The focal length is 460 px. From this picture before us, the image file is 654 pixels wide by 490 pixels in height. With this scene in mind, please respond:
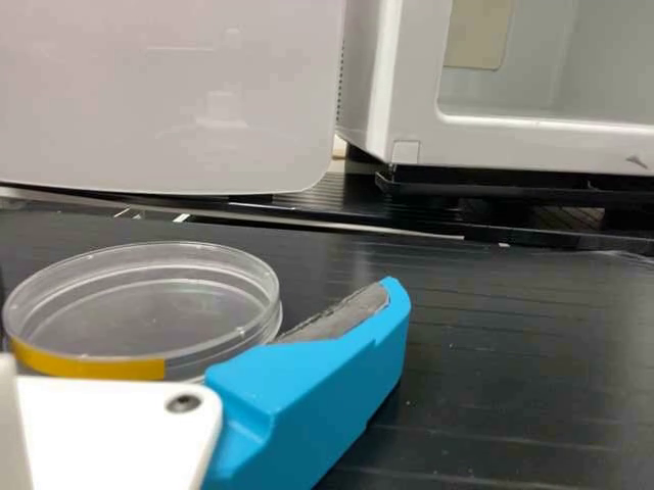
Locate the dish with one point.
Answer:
(152, 307)

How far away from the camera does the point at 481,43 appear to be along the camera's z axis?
1.784 feet

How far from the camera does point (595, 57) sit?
1.665 feet

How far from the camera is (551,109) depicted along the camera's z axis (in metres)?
0.570

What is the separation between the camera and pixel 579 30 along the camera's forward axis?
528mm

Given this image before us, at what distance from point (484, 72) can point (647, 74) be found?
172 millimetres

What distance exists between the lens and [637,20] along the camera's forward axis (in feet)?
1.482

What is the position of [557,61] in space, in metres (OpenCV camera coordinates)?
(0.277, -0.219, 0.556)

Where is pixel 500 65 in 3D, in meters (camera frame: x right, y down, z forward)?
(0.208, -0.215, 0.557)

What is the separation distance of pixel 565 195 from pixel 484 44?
0.921 ft

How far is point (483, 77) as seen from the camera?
0.563 m

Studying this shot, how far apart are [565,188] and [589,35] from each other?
28.2 centimetres

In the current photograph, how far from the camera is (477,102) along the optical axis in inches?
22.77

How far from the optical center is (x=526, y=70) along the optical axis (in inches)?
22.03
